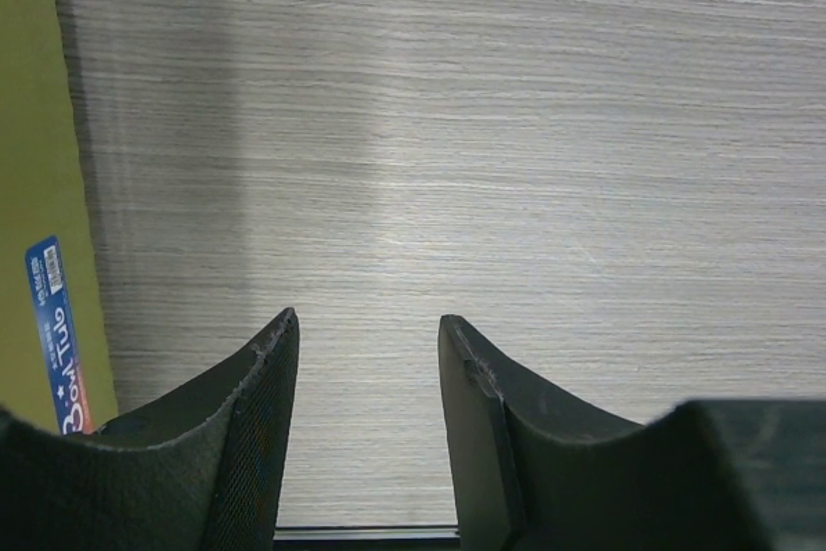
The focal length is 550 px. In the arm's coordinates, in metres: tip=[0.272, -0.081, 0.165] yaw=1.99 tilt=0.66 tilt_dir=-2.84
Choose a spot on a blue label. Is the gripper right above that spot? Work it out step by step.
Blue label: pixel (46, 276)
Going straight down, the gripper lands at: (349, 226)
Offset right in the picture ≈ -0.120 m
Offset up in the picture ≈ -0.004 m
Picture right, in the arm's axes = (cos(yaw), sin(yaw)) = (cos(1.99), sin(1.99)) = (-0.407, 0.913)
Picture up, in the arm's axes = (-sin(yaw), cos(yaw)) = (-0.913, -0.407)
Move = offset right × picture right + offset up × picture up = -0.120 × (-0.407, 0.913) + (-0.004) × (-0.913, -0.407) = (0.052, -0.108) m
Target = tip + move = (0.272, -0.081) + (0.052, -0.108) = (0.324, -0.189) m
Length of the move = √(0.052² + (-0.108)²) = 0.120 m
Lined up (within 0.02 m)? 0.120 ≥ 0.02, so no
